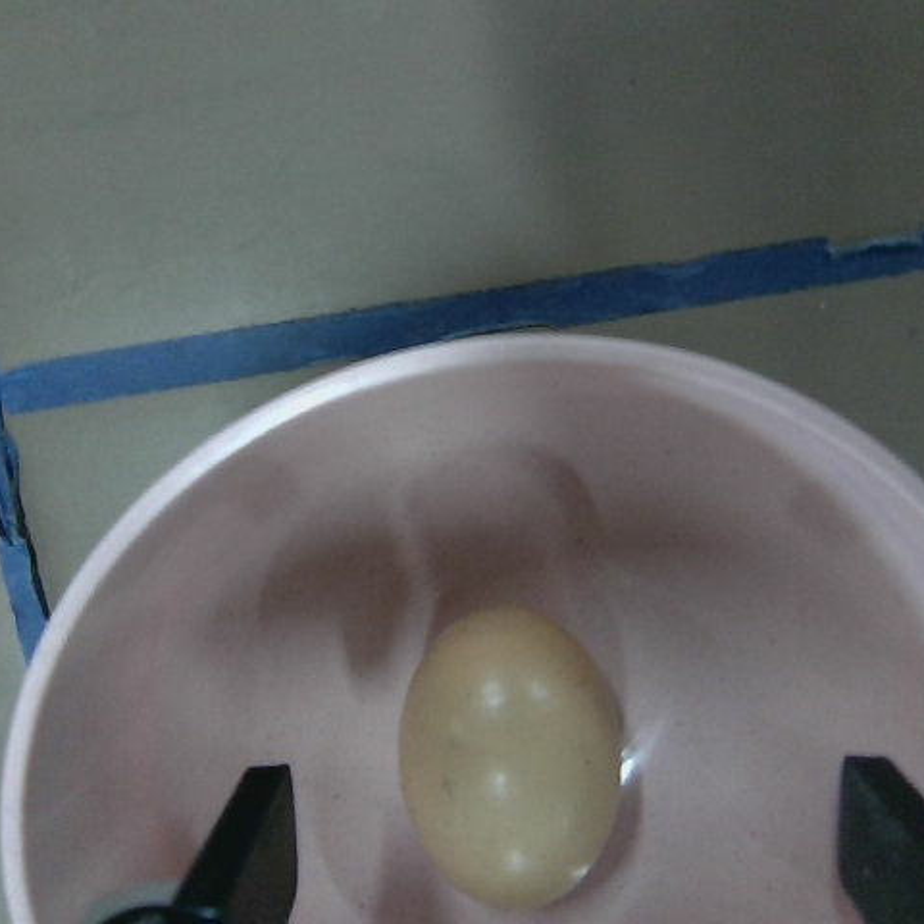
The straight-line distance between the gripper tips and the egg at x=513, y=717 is 15 mm.
